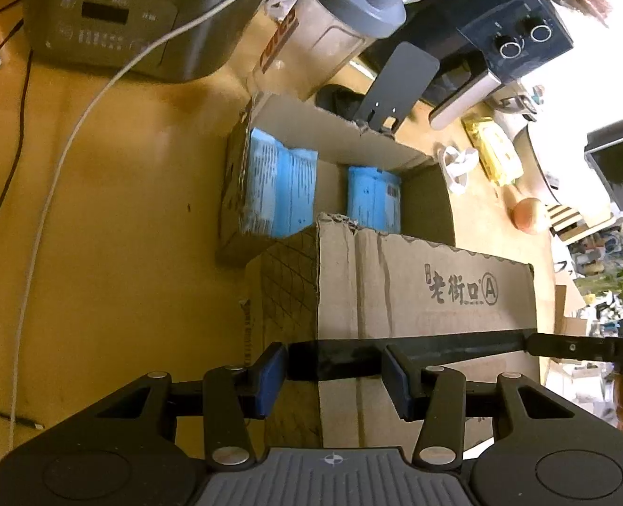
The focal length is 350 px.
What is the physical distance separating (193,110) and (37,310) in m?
0.23

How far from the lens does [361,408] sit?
13.9cm

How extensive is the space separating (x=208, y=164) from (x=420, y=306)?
235 mm

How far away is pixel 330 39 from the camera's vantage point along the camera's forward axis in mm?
260

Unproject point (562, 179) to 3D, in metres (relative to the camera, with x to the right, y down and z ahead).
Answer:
(0.510, -0.159, 0.571)

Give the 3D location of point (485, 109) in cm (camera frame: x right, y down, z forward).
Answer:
(39.1, -33.3, 68.1)

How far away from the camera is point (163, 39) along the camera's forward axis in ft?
0.67

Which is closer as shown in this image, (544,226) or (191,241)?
(191,241)

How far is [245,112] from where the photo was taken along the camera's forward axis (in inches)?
10.11

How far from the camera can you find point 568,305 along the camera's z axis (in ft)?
2.33

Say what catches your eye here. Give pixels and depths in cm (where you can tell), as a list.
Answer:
- white cable [47,203]
- black metal stand [396,80]: 33.5 cm
- grey appliance [118,15]: 18.0 cm
- onion [530,215]: 57.5 cm
- wooden table [123,236]: 25.8 cm
- shaker bottle [335,19]: 23.8 cm

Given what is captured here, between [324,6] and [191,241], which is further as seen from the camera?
[191,241]

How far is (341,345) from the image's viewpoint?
5.59 inches

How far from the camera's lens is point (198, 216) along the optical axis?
0.974ft

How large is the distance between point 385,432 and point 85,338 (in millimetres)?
225

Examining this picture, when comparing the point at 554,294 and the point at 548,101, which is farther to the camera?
the point at 554,294

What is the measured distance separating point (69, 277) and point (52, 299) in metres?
0.02

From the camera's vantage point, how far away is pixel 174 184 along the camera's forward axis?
0.29m
